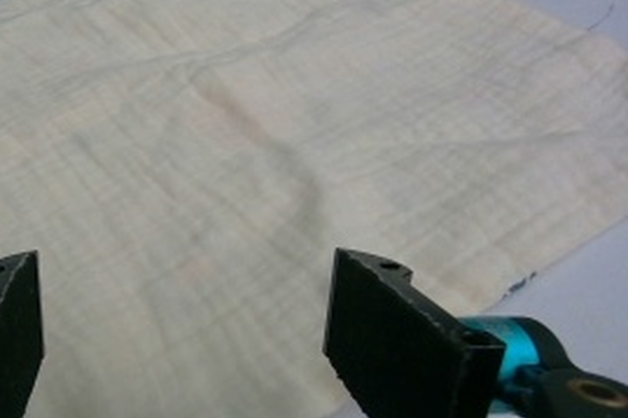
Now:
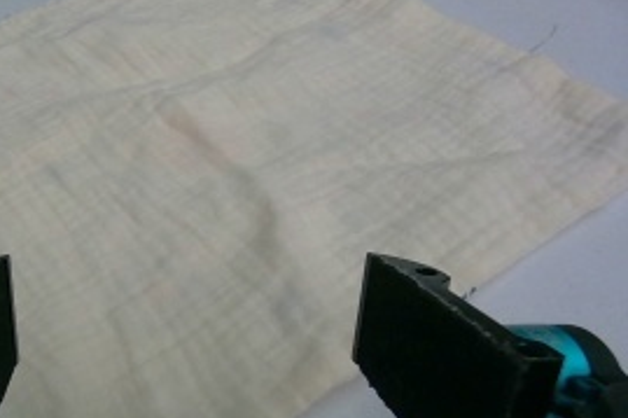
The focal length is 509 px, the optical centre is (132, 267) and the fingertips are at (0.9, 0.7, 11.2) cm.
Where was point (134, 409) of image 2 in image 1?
[170, 389]
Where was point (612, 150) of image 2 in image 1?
out of view
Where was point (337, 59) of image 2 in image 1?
[380, 34]
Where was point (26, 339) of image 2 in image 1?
[54, 313]
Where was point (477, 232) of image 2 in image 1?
[537, 214]
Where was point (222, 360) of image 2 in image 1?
[265, 340]
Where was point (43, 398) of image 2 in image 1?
[73, 374]
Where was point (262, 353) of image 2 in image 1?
[308, 334]
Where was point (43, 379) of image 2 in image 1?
[73, 354]
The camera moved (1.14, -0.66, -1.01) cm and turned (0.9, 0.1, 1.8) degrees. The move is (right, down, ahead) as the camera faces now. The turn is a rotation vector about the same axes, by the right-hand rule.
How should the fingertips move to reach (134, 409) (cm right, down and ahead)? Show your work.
In image 1: (170, 389)
Lens distortion: small
With the camera's turn undone = (170, 389) rotated by (-0.9, -0.1, -1.8) degrees = (173, 396)
Disparity in x = 173 − 134 = 39 px
Pixels from centre = 173 − 132 = 41 px
Depth = (focal length × move right − pixels from centre × move ahead) / disparity = (509 × 1.14 − 41 × (-1.01)) / 39 = (580.26 − (-41.41)) / 39 = 621.67 / 39 = 15.9 cm
Right of the camera = (x − centre x) × depth / focal length = (134 − 132) × 15.9 / 509 = 0.1 cm
Down from the camera = (y − centre y) × depth / focal length = (409 − 267) × 15.9 / 509 = 4.4 cm
From the fingertips = (right, down, depth) − fingertips = (0.1, 4.4, 15.9) − (0.9, 0.7, 11.2) = (-0.8, 3.7, 4.7) cm
Would closing now pinch that exact spot? no
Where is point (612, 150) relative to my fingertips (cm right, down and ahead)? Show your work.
In image 1: out of view, so can't triangulate
Depth ≈ 19.1 cm
Right of the camera ≈ 18.2 cm
Down from the camera ≈ -4.4 cm
From the fingertips = (right, down, depth) − fingertips = (18.2, -4.4, 19.1) − (0.9, 0.7, 11.2) = (17.3, -5.1, 7.9) cm
Would closing now pinch that exact spot? no
